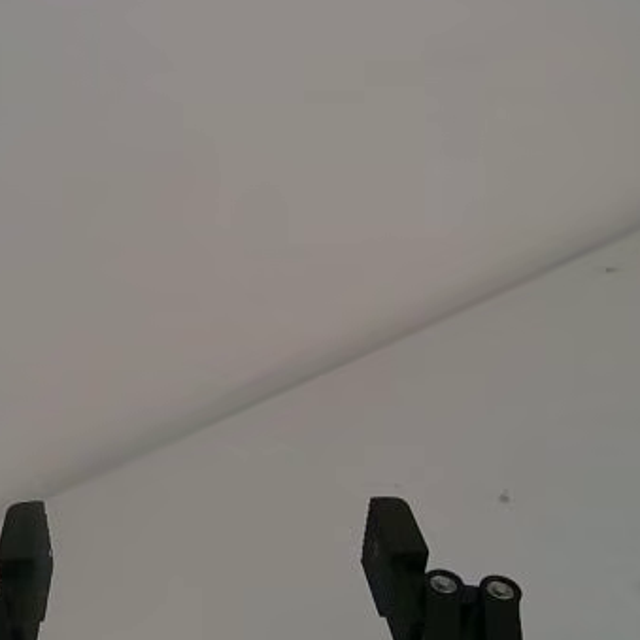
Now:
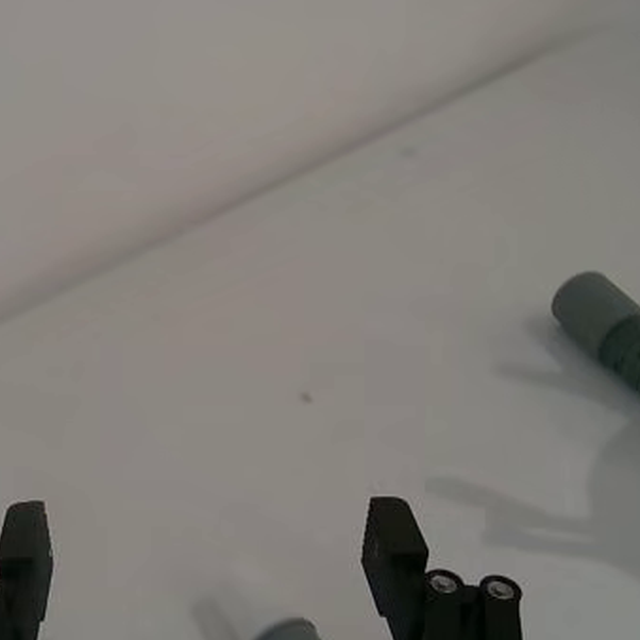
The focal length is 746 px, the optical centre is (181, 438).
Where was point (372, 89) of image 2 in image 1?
[561, 216]
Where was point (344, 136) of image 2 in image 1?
[533, 261]
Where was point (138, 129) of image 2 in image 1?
[330, 261]
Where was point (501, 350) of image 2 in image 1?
out of view
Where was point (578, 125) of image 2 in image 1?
out of view
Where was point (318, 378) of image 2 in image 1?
[511, 483]
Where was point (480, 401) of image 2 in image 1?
out of view
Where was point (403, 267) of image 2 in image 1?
[600, 378]
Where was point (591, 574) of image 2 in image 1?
out of view
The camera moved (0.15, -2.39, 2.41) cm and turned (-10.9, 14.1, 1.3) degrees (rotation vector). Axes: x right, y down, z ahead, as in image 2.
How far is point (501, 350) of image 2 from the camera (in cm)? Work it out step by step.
In image 1: out of view, so can't triangulate
Depth: about 37.9 cm
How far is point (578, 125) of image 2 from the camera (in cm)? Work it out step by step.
In image 1: out of view, so can't triangulate
Depth: about 54.9 cm
